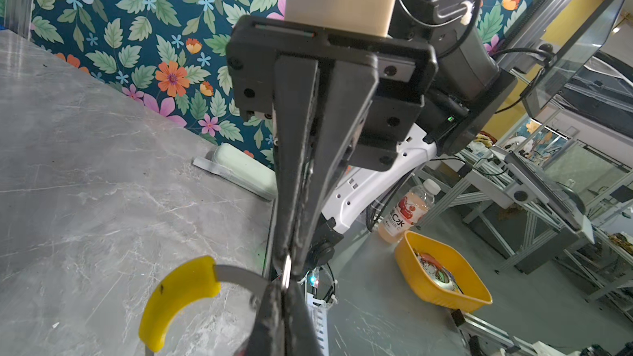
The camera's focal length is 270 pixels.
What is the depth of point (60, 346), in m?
0.286
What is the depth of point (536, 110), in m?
0.641
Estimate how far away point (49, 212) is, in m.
0.376
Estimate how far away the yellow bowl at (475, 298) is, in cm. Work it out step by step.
Actual size ≈ 25.7 cm
Edges: (394, 256), (490, 294)
Apparent size = √((490 - 394)² + (294 - 256)²) = 103 px
Depth = focal length · actual size / apparent size = 270 · 25.7 / 103 = 67.4 cm
